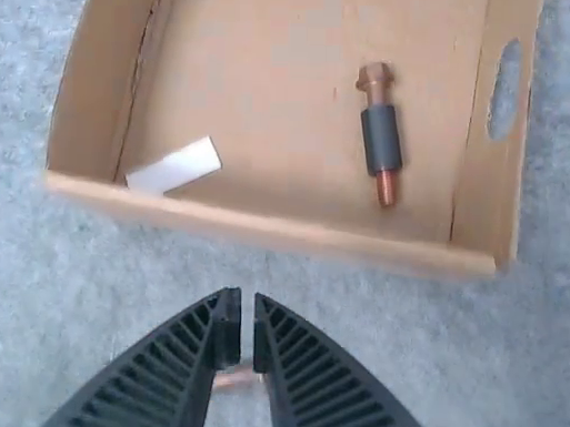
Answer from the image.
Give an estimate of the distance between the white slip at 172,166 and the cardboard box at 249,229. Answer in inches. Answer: About 3.6 in apart.
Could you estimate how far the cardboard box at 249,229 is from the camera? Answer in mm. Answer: The cardboard box at 249,229 sits about 196 mm away.
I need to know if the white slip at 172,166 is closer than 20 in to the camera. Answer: Yes
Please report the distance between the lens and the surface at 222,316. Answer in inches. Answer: I'd estimate 4.6 in.
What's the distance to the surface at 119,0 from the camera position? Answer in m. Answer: About 0.247 m from the camera.
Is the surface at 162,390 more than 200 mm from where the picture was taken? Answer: No
